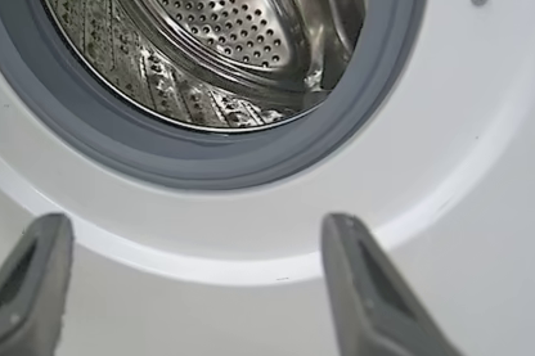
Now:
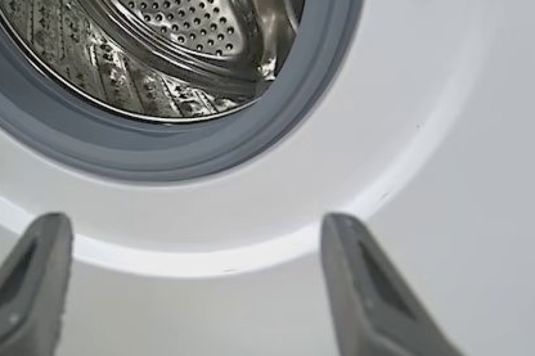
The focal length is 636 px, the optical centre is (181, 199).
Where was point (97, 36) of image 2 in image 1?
[145, 48]
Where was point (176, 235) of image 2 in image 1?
[228, 244]
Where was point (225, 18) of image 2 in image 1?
[272, 30]
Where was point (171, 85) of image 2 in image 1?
[217, 96]
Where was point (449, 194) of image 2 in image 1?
[508, 206]
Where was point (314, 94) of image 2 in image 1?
[371, 105]
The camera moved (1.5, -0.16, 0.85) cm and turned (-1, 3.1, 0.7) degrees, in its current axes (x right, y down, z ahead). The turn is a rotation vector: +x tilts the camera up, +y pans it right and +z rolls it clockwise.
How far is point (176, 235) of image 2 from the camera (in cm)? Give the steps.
Same point in image 1: (228, 244)
Lens distortion: small
Corrected for the turn = (228, 244) rotated by (1, -3.1, -0.7) degrees = (194, 232)
Shift in x = 194 - 176 = 18 px
Pixels from centre = 194 - 181 = 13 px
Depth = (focal length * move right - pixels from centre * move ahead) / shift = (636 * 1.5 - 13 * 0.85) / 18 = (954 - 11.05) / 18 = 942.95 / 18 = 52.4 cm
